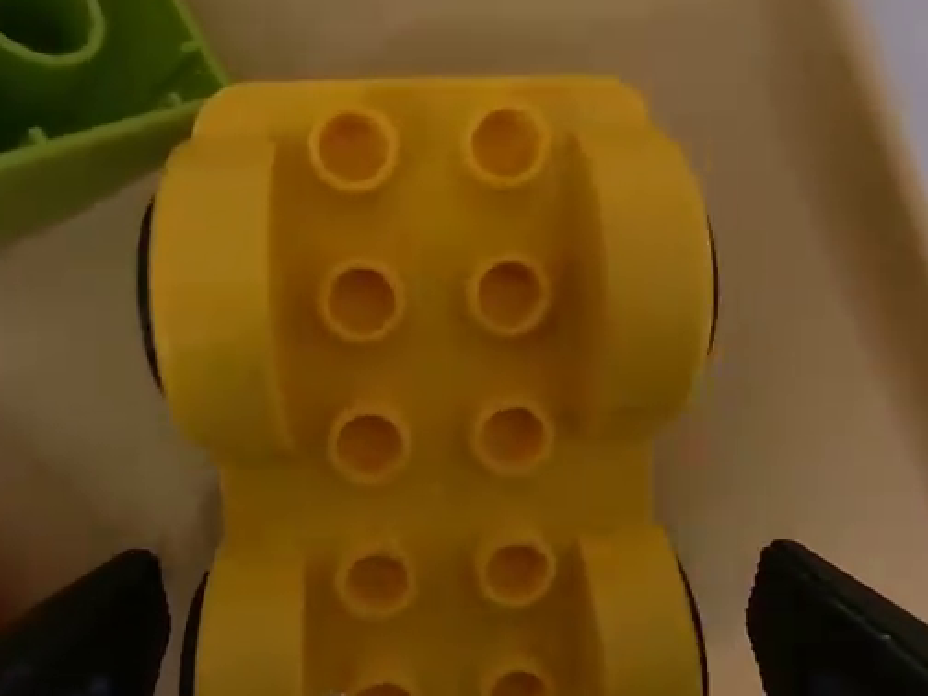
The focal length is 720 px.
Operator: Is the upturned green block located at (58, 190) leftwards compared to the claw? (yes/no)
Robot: yes
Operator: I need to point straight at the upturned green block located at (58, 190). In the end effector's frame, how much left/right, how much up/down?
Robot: To center the upturned green block located at (58, 190) on the tool axis, the gripper moves 1.9 inches left and 2.0 inches up.
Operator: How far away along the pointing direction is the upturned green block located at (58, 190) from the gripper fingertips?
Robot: The approach-axis offset between the TCP and the upturned green block located at (58, 190) is 0.5 inches.
